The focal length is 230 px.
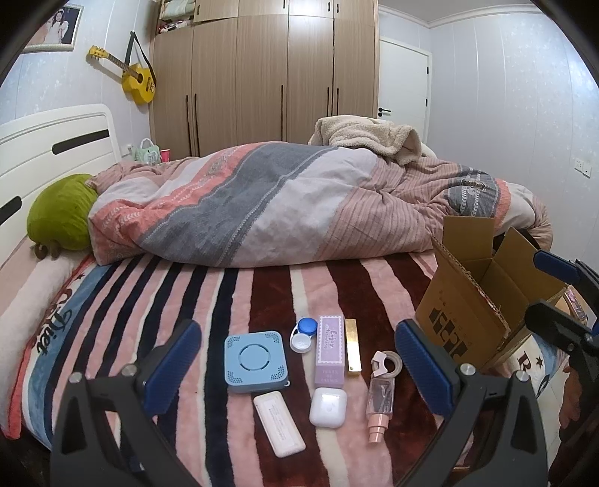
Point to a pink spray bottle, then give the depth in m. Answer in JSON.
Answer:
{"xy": [380, 405], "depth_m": 0.215}

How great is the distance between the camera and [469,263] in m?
0.29

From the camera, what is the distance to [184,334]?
0.09 metres

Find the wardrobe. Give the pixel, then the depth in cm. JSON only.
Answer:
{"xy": [262, 75], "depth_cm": 151.1}

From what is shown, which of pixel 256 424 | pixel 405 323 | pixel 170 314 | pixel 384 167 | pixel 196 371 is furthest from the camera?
pixel 384 167

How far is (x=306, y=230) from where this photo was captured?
443mm

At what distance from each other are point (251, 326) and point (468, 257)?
35.9cm

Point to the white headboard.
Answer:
(45, 150)

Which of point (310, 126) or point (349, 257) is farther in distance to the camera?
point (310, 126)

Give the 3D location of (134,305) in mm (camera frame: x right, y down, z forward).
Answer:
(-323, 101, 361)

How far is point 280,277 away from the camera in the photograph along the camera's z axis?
44.8cm

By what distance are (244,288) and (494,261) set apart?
457 mm

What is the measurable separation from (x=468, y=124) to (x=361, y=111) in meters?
1.22

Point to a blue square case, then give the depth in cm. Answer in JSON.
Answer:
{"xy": [255, 360], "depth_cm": 26.4}

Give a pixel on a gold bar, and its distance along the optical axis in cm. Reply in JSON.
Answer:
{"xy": [352, 350], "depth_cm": 29.0}

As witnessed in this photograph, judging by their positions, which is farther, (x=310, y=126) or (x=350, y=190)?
(x=310, y=126)

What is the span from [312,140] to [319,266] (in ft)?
2.12

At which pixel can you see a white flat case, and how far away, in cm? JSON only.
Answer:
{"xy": [279, 422], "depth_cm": 20.7}

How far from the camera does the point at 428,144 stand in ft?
7.90

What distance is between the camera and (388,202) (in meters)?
0.51

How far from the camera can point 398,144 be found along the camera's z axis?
74.2 cm

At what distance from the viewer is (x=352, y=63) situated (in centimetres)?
150.2

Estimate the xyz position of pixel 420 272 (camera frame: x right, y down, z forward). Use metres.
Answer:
(0.259, 0.039, 0.439)
